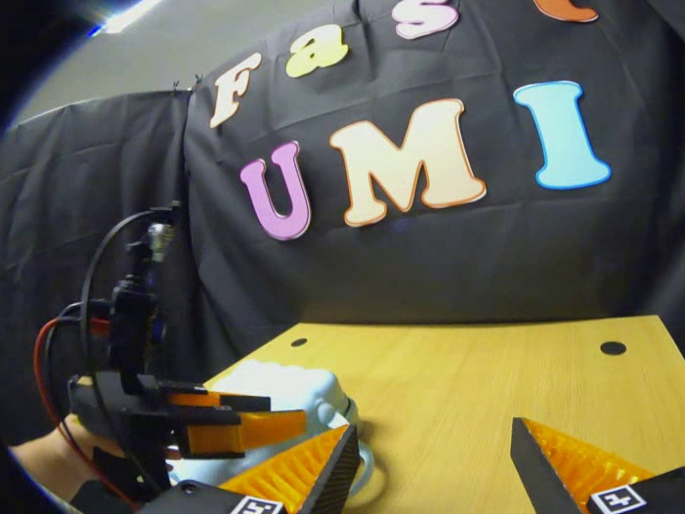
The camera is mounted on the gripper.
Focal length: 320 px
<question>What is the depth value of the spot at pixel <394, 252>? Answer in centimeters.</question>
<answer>79.3 centimeters.</answer>
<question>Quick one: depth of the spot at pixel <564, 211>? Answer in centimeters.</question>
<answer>55.1 centimeters.</answer>
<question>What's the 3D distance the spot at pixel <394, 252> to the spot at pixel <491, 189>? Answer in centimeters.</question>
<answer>30.0 centimeters.</answer>
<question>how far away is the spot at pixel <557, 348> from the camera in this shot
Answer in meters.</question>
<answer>0.505 meters.</answer>
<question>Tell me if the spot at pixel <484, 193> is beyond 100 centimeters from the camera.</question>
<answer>No.</answer>
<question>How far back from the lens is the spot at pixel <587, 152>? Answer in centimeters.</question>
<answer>49.9 centimeters.</answer>
